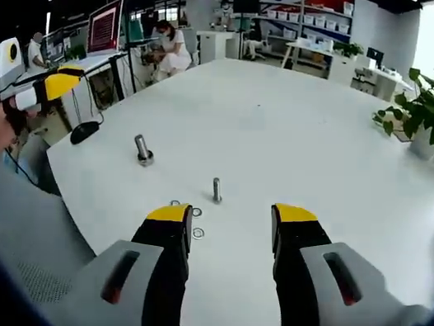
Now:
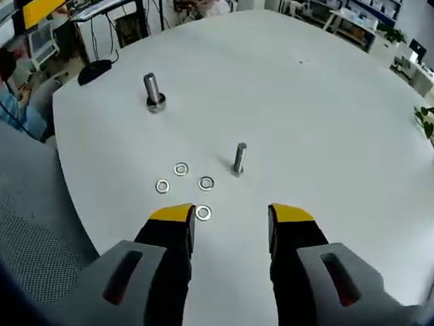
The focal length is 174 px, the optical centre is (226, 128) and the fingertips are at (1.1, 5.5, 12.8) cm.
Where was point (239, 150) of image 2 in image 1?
[215, 183]
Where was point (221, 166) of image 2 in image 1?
[205, 198]
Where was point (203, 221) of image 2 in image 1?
[197, 240]
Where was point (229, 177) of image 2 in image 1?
[212, 206]
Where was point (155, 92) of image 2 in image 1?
[144, 150]
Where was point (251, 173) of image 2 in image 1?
[229, 200]
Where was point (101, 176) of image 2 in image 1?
[109, 218]
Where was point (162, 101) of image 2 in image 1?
[151, 156]
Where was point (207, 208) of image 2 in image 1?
[200, 230]
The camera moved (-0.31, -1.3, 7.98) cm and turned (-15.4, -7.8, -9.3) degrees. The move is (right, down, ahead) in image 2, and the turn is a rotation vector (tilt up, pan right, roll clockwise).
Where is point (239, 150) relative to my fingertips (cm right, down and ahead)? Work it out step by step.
Same point in image 1: (215, 183)
Lens distortion: too large to triangulate
Depth ~ 18.5 cm
Right of the camera = (x - centre x) * depth / focal length = (239 - 226) * 18.5 / 174 = 1.4 cm
Down from the camera = (y - centre y) * depth / focal length = (150 - 128) * 18.5 / 174 = 2.3 cm
Offset = (right, down, depth) - fingertips = (1.4, 2.3, 18.5) - (1.1, 5.5, 12.8) = (0.3, -3.2, 5.7) cm
Would the fingertips close on that exact spot? no
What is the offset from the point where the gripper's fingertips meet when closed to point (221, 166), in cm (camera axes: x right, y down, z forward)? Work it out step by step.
Same point in image 1: (205, 198)
Lens distortion: too large to triangulate
Depth ~ 23.4 cm
Right of the camera = (x - centre x) * depth / focal length = (221 - 226) * 23.4 / 174 = -0.7 cm
Down from the camera = (y - centre y) * depth / focal length = (166 - 128) * 23.4 / 174 = 5.1 cm
Offset = (right, down, depth) - fingertips = (-0.7, 5.1, 23.4) - (1.1, 5.5, 12.8) = (-1.8, -0.4, 10.6) cm
Would the fingertips close on that exact spot? no
